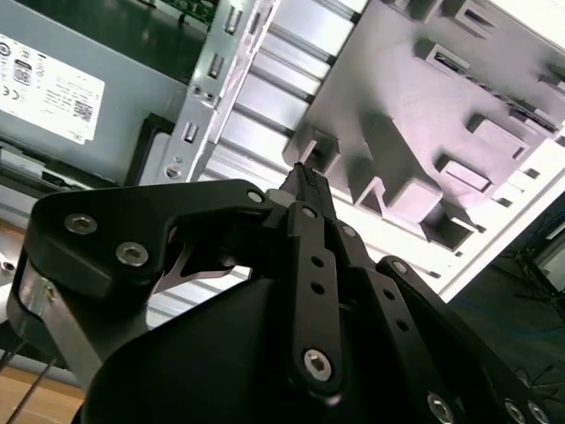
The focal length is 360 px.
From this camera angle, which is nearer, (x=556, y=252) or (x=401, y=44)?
(x=401, y=44)

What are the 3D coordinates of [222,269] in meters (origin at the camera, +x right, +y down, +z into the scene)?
(-0.019, 0.018, 0.115)

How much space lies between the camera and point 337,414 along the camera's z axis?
6.5 centimetres

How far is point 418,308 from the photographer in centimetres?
11.0

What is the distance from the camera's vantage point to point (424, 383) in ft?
0.23

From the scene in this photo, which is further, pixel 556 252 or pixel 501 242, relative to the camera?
pixel 556 252

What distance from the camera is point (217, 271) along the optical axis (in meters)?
0.11

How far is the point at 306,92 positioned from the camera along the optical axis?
1.132 feet

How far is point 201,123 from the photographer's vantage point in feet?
0.62

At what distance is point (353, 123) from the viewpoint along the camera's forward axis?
13.82 inches

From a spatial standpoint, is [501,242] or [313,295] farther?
[501,242]

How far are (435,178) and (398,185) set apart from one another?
164 millimetres

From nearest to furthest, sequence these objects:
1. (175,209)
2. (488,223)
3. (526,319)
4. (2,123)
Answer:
(175,209) < (2,123) < (488,223) < (526,319)

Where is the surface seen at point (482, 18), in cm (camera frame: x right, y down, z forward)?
(15.6, -15.1, 28.1)

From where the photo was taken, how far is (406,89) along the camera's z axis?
0.33 metres

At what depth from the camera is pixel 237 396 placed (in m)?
0.06

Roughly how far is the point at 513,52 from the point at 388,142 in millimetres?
137

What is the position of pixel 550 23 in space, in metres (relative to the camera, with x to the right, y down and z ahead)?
(0.227, -0.159, 0.304)

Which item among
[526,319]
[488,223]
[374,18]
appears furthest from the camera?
[526,319]

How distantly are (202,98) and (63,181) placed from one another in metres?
0.10

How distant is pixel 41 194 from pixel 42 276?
175 millimetres

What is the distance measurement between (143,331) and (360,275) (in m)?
0.06

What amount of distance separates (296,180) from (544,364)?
221.6 cm
